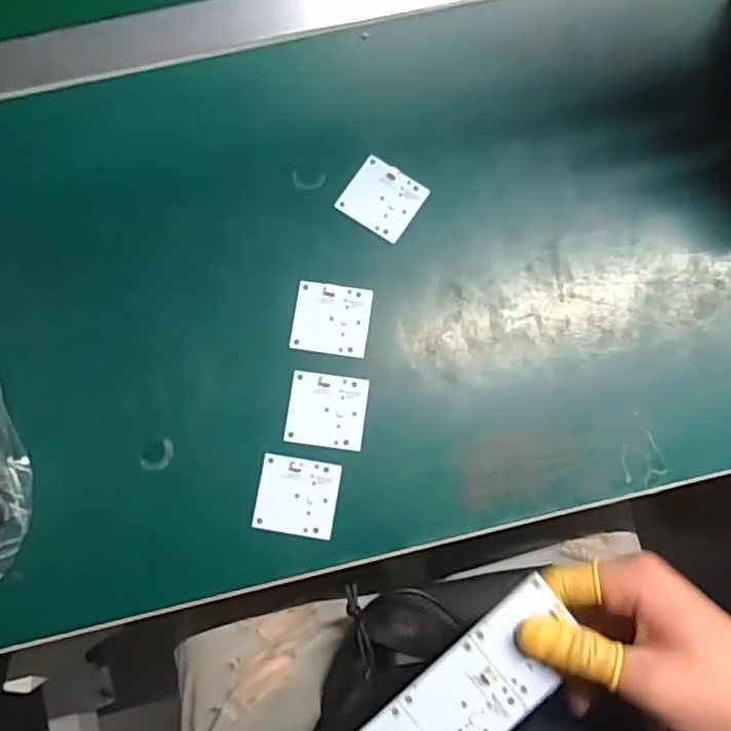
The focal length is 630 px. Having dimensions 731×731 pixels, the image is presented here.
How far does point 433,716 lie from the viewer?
293 millimetres

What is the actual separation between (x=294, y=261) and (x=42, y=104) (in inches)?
7.81

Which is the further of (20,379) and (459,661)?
(20,379)

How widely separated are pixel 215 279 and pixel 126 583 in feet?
0.626

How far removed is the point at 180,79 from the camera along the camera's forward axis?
424mm

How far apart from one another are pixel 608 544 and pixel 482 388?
195mm

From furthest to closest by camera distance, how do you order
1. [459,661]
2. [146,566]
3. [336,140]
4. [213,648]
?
[213,648], [336,140], [146,566], [459,661]

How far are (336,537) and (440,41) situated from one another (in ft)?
1.089

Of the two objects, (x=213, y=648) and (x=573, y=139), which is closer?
(x=573, y=139)

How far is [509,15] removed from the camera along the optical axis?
429 millimetres

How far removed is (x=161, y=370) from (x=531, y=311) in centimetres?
23.6

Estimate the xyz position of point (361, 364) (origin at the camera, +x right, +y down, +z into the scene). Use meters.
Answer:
(-0.002, 0.000, 0.394)

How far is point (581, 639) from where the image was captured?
0.940ft

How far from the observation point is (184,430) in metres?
0.389

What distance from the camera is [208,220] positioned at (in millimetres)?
409

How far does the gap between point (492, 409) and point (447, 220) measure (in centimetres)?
12.6

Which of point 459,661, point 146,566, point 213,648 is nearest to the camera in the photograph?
point 459,661

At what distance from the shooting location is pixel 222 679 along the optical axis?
447 millimetres

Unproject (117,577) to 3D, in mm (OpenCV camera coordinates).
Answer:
(-146, 125, 372)

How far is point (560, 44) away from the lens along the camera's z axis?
42.7 cm

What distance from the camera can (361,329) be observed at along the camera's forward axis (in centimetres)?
39.8

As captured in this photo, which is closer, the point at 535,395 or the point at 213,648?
the point at 535,395

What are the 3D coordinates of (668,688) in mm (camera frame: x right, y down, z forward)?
(130, 138, 270)
